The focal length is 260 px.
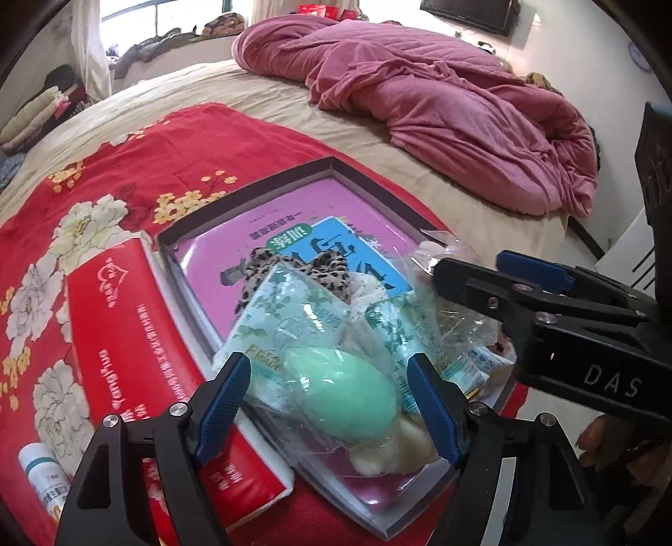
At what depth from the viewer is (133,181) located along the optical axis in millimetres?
289

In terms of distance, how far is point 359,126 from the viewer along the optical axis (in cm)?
45.0

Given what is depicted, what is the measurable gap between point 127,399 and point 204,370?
0.141 ft

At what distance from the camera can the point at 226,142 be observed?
0.356 metres

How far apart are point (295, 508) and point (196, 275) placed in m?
0.206

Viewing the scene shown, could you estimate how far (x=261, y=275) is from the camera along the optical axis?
18.0 centimetres

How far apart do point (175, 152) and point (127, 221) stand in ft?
0.544

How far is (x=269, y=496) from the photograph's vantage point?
3.07 inches

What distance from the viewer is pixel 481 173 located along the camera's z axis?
0.324 metres

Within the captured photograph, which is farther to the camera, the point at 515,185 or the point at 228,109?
the point at 228,109

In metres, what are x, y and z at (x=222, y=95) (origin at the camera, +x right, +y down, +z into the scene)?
(-0.312, -0.553, 0.545)

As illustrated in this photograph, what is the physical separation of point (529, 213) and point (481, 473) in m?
0.487

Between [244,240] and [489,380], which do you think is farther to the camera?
[244,240]

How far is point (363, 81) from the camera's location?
1.224 ft

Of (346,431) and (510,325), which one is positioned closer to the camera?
(510,325)

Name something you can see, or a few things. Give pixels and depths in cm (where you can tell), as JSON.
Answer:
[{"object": "white bottle", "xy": [44, 475]}, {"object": "bagged green egg-shaped sponge", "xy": [342, 393], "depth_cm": 10.9}, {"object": "pink quilt", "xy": [441, 97], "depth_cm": 31.1}, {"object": "red tissue box", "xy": [126, 336], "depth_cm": 10.0}, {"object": "red floral blanket", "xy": [139, 168], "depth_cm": 30.9}, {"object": "leopard-print cloth", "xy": [294, 265]}]

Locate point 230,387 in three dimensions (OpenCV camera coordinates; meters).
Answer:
(-0.040, 0.039, 0.091)

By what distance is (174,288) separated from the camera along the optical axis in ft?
0.580
